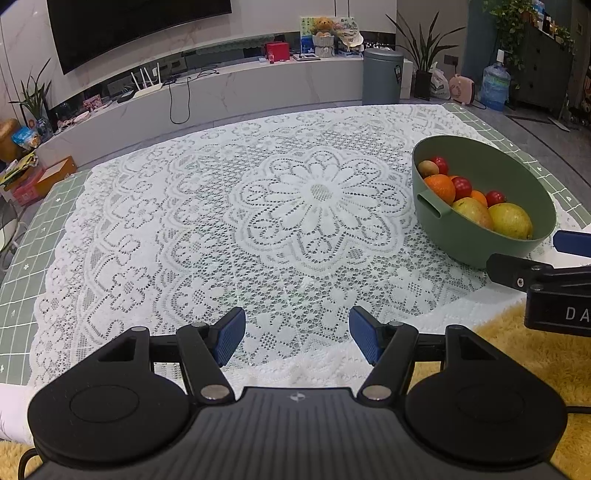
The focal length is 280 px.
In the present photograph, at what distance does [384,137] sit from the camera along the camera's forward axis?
474 mm

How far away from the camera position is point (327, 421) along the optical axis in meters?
0.051

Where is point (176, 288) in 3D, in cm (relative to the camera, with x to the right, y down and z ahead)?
(-13.3, 4.6, 28.0)

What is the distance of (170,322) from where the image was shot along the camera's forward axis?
0.824ft

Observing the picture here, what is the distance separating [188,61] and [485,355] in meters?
2.055

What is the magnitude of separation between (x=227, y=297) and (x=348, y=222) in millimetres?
165

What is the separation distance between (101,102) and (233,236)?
1993 millimetres

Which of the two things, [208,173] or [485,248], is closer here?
[485,248]

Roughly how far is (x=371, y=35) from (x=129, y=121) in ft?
5.876

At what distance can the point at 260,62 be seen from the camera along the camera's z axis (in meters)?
1.490

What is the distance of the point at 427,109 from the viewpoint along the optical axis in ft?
1.908

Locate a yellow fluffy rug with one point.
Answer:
(517, 354)

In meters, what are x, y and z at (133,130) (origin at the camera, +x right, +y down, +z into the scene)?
(-1.059, -0.746, 1.441)

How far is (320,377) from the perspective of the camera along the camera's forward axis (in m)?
0.211

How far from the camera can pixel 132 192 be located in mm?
414

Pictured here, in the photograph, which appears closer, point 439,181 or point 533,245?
point 533,245

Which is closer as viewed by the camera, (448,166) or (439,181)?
(439,181)

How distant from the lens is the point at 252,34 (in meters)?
1.405
